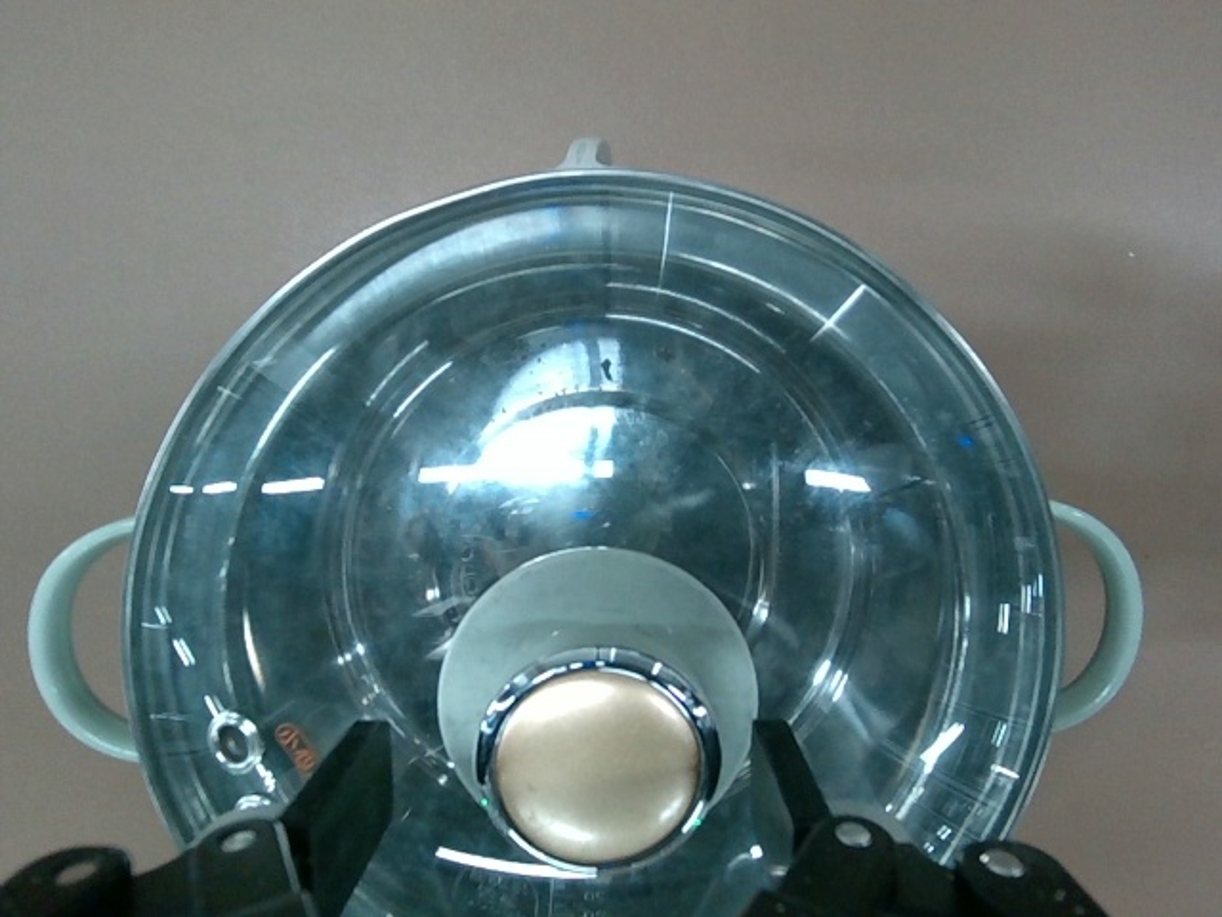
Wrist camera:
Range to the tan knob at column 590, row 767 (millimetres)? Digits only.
135
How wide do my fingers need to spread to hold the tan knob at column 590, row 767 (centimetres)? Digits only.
3.8
